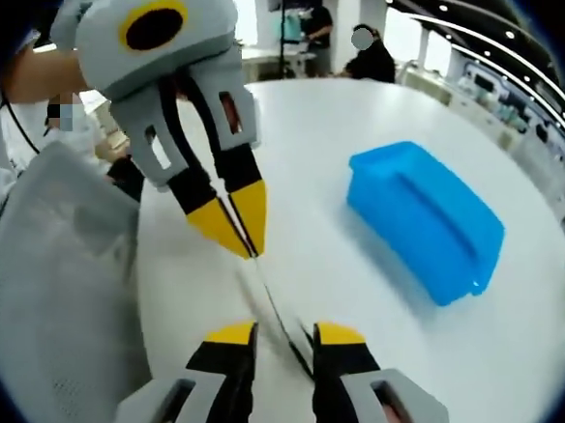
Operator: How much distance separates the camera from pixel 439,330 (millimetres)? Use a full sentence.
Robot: From where the picture was taken, pixel 439,330 is about 120 mm away.
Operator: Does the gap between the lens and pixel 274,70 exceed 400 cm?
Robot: No.
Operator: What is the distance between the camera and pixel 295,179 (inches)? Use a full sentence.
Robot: The z-distance from the camera to pixel 295,179 is 9.8 in.
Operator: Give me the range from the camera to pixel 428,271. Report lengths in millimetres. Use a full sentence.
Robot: Measured from the camera, pixel 428,271 is 139 mm away.
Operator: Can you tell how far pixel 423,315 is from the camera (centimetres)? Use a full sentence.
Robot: The z-distance from the camera to pixel 423,315 is 13.3 cm.
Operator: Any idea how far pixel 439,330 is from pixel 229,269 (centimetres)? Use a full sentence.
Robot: Pixel 439,330 and pixel 229,269 are 20.3 cm apart.
